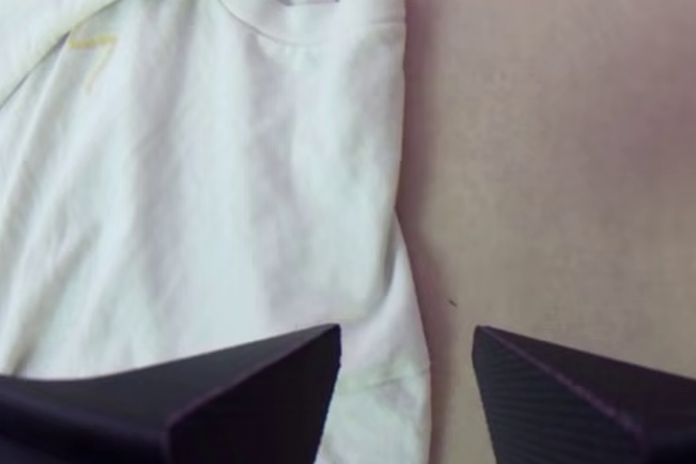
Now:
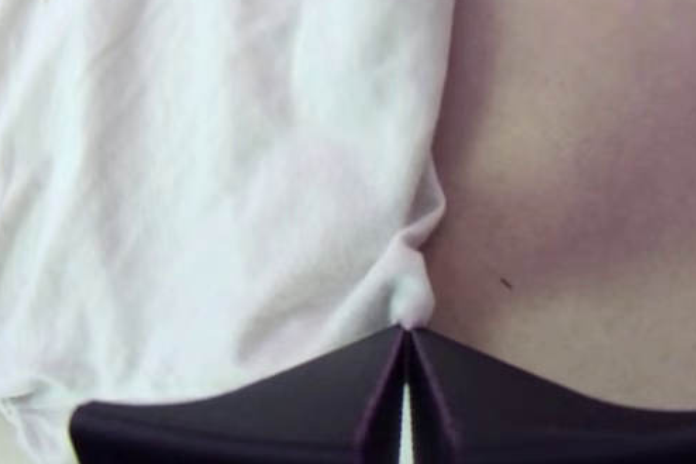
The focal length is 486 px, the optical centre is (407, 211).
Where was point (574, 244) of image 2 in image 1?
[501, 271]
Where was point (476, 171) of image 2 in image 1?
[426, 222]
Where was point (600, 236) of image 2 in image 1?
[520, 263]
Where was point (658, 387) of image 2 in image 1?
hidden
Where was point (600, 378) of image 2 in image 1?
hidden
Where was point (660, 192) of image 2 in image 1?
[564, 227]
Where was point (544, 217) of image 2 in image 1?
[477, 252]
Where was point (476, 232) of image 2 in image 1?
[429, 266]
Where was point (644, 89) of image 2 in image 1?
[547, 152]
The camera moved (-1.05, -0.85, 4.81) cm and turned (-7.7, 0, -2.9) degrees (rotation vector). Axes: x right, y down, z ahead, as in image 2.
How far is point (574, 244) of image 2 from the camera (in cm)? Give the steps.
In image 1: (501, 271)
Lens distortion: too large to triangulate
Depth ≈ 11.8 cm
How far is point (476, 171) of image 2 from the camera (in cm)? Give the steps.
In image 1: (426, 222)
Lens distortion: small
Without the rotation = (426, 222) rotated by (7.7, 0, 2.9) degrees = (427, 157)
Shift in x = 427 − 476 = -49 px
Pixels from centre = 427 − 407 = 20 px
Depth = (focal length × move right − pixels from centre × move ahead) / shift = (486 × (-1.05) − 20 × 4.81) / (-49) = (-510.3 − 96.2) / (-49) = -606.5 / (-49) = 12.4 cm
